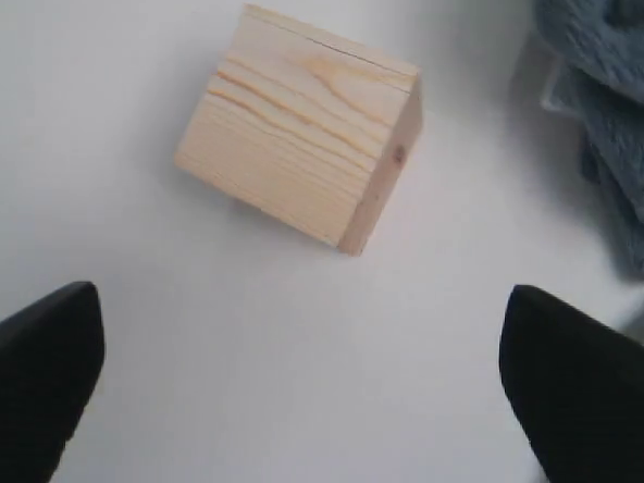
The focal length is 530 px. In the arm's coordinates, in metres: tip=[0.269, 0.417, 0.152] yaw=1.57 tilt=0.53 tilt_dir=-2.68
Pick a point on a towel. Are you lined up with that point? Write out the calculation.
Towel: pixel (602, 79)
Going straight down, the gripper lands at: (371, 300)
Error right in the picture ≈ 0.090 m
Error up in the picture ≈ 0.087 m
Picture right, in the arm's axes = (cos(yaw), sin(yaw)) = (cos(1.57), sin(1.57)) = (0.001, 1.000)
Picture up, in the arm's axes = (-sin(yaw), cos(yaw)) = (-1.000, 0.001)
Move = error right × picture right + error up × picture up = 0.090 × (0.001, 1.000) + 0.087 × (-1.000, 0.001) = (-0.087, 0.090) m
New position = tip + move = (0.269, 0.417) + (-0.087, 0.090) = (0.182, 0.507) m
Distance to move = √((-0.087)² + 0.090²) = 0.125 m
Lined up (within 0.02 m)? 0.125 ≥ 0.02, so no
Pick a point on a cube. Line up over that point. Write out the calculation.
Cube: pixel (302, 125)
Going straight down, the gripper lands at: (371, 300)
Error right in the picture ≈ -0.018 m
Error up in the picture ≈ 0.073 m
Picture right, in the arm's axes = (cos(yaw), sin(yaw)) = (cos(1.57), sin(1.57)) = (0.001, 1.000)
Picture up, in the arm's axes = (-sin(yaw), cos(yaw)) = (-1.000, 0.001)
Move = error right × picture right + error up × picture up = -0.018 × (0.001, 1.000) + 0.073 × (-1.000, 0.001) = (-0.073, -0.018) m
New position = tip + move = (0.269, 0.417) + (-0.073, -0.018) = (0.196, 0.399) m
Distance to move = √((-0.073)² + (-0.018)²) = 0.075 m
Lined up to begin with (within 0.02 m)? 0.075 ≥ 0.02, so no
